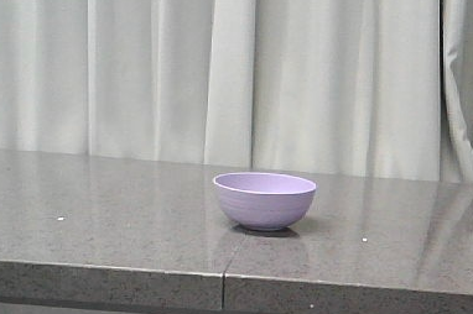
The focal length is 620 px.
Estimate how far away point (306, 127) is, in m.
1.236
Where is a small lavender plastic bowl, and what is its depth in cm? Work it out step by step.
Position in the image: (263, 200)
Endpoints: (218, 201), (311, 201)
Span in the image = 311 - 218 = 93 px
Physical span ≈ 11.5 cm
Distance from the camera = focal length × physical span / span in the image = 620 × 11.5 / 93 = 76.7 cm
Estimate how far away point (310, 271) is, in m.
0.655
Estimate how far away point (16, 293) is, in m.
0.636
